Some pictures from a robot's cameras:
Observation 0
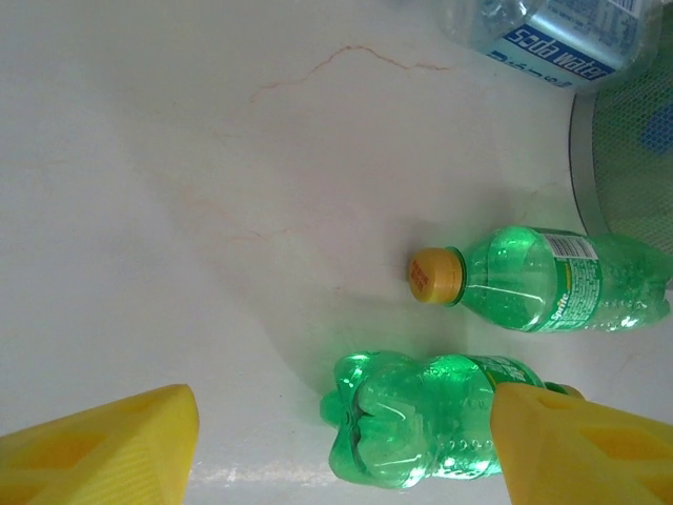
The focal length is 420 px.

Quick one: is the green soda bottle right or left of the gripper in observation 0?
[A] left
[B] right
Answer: [B] right
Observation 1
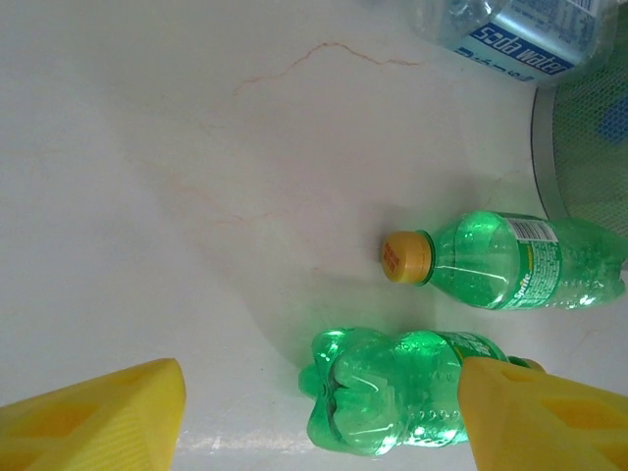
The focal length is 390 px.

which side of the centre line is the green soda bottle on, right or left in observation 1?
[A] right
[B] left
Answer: [A] right
